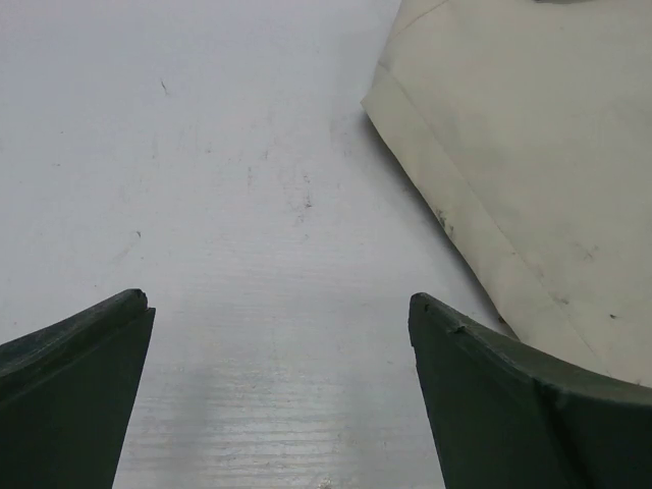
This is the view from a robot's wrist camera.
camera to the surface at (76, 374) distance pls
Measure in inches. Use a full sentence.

The depth of the surface at (76, 374) is 3.7 in.

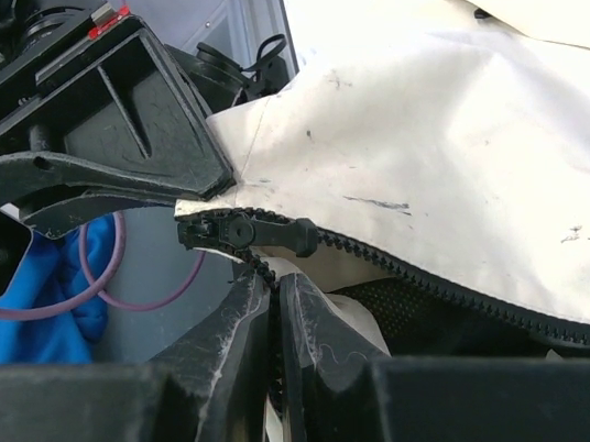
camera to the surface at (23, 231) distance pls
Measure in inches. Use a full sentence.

The depth of the surface at (23, 231) is 9.7 in.

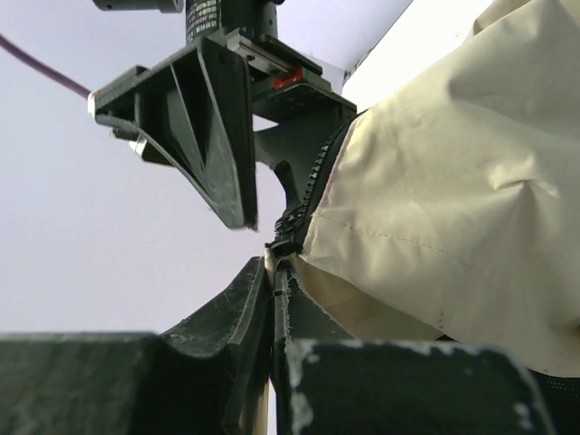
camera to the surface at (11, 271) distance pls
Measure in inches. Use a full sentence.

The depth of the surface at (11, 271) is 24.6 in.

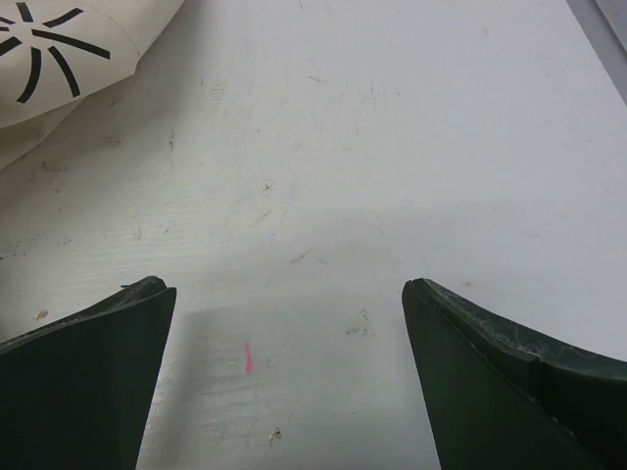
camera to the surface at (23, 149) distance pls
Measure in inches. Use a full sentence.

The depth of the surface at (23, 149) is 7.1 in.

